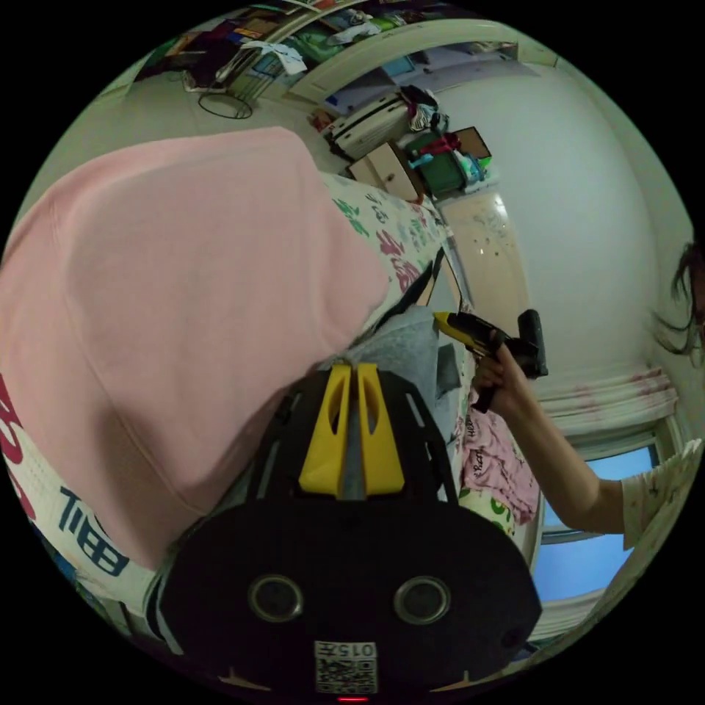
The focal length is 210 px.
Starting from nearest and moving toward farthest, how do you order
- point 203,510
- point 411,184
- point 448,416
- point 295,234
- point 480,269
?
point 203,510, point 295,234, point 448,416, point 411,184, point 480,269

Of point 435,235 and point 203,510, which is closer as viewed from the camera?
point 203,510

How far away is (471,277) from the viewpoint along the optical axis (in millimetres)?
2081

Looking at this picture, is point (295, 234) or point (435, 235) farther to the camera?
point (435, 235)

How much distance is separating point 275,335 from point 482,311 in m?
2.709

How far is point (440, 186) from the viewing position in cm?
148.0

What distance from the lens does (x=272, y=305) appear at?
195 mm

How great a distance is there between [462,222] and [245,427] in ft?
8.471

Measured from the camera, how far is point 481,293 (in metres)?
2.138

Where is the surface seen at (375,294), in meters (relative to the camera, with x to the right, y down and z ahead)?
(0.032, -0.102, 0.311)

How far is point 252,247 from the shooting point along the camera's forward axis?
0.592 feet

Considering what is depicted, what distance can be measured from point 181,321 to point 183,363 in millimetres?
35

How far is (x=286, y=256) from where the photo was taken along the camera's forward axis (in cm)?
21.2

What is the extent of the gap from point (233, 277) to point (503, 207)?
8.777 ft

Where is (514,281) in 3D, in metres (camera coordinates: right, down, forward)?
(1.866, -0.926, 1.891)

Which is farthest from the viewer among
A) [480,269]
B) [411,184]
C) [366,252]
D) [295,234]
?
[480,269]

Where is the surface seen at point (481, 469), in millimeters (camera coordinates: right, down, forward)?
(788, 676, 1043)

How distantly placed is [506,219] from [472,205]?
0.407 m

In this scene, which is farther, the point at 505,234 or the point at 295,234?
the point at 505,234

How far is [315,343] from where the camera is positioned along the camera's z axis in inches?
9.25

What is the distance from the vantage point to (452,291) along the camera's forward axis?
144.6cm

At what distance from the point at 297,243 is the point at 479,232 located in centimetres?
245.7

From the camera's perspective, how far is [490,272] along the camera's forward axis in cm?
195.9
